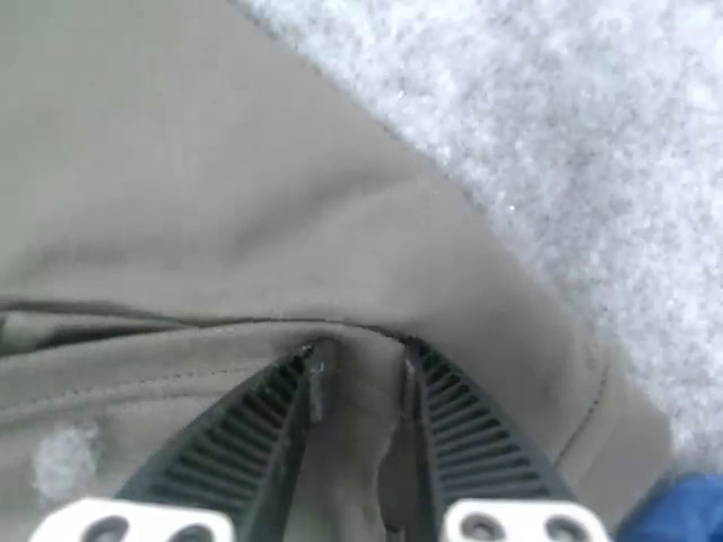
Give me the range from the camera to the spot at <626, 125>.
A: 6.7 centimetres
B: 14.3 centimetres
C: 21.0 centimetres
D: 9.8 centimetres
B
Give me the depth of the spot at <556, 490>.
A: 4.3 centimetres
B: 8.8 centimetres
B
Compute the depth of the spot at <485, 302> in camera coordinates.
A: 71.5 centimetres
B: 41.9 centimetres
C: 14.4 centimetres
D: 24.5 centimetres
C
Estimate depth: the spot at <66, 20>.
A: 11.6 centimetres
B: 7.7 centimetres
C: 17.5 centimetres
A
Calculate the distance from the spot at <556, 490> to the spot at <485, 302>.
A: 21.5 centimetres
B: 11.6 centimetres
C: 6.2 centimetres
D: 3.4 centimetres
C
distance from camera to the spot at <339, 382>?
A: 13.8 centimetres
B: 23.6 centimetres
A
